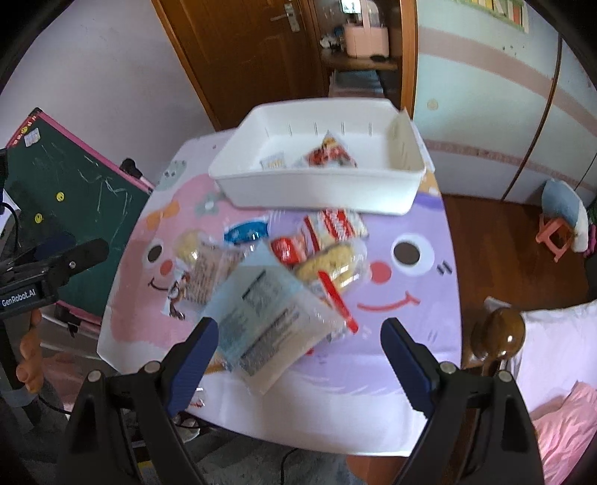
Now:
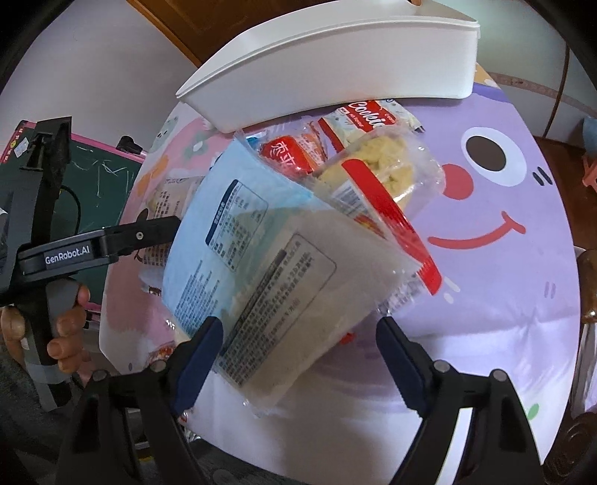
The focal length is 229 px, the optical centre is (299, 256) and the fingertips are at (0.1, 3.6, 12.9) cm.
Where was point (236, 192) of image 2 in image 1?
[264, 277]
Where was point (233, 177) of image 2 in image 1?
[263, 268]
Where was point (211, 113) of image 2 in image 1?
[231, 193]
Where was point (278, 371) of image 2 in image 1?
[275, 366]
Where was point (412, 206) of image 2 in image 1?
[350, 287]
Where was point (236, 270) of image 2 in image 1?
[260, 315]
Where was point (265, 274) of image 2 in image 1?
[276, 318]
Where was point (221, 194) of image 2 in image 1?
[255, 275]
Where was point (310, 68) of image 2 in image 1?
[306, 188]
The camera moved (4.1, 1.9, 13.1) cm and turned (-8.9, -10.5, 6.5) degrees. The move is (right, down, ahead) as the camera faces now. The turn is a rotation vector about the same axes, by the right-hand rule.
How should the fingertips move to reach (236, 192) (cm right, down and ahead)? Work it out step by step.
Same point in image 1: (264, 277)
Lens distortion: small
With the camera's turn undone = (264, 277) rotated by (8.9, 10.5, -6.5) degrees = (307, 243)
Parallax in x = 307 − 236 = 71 px
Pixels from centre = 307 − 299 = 8 px
Depth = (focal length × move right − pixels from centre × move ahead) ÷ parallax = (229 × 4.1 − 8 × 13.1) ÷ 71 = (938.9 − 104.8) ÷ 71 = 834.1 ÷ 71 = 11.7 cm
Right of the camera ≈ -3.4 cm
Down from the camera ≈ -3.4 cm
From the fingertips = (right, down, depth) − fingertips = (-3.4, -3.4, 11.7) − (0.1, 3.6, 12.9) = (-3.5, -7.0, -1.2) cm
Is that point where the fingertips would close? no
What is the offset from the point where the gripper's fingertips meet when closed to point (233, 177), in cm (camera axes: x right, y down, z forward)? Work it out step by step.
Same point in image 1: (263, 268)
Lens distortion: small
With the camera's turn undone = (263, 268) rotated by (8.9, 10.5, -6.5) degrees = (305, 234)
Parallax in x = 305 − 233 = 72 px
Pixels from centre = 305 − 299 = 6 px
Depth = (focal length × move right − pixels from centre × move ahead) ÷ parallax = (229 × 4.1 − 6 × 13.1) ÷ 72 = (938.9 − 78.6) ÷ 72 = 860.3 ÷ 72 = 11.9 cm
Right of the camera ≈ -3.7 cm
Down from the camera ≈ -4.4 cm
From the fingertips = (right, down, depth) − fingertips = (-3.7, -4.4, 11.9) − (0.1, 3.6, 12.9) = (-3.8, -8.0, -1.0) cm
Is that point where the fingertips would close? no
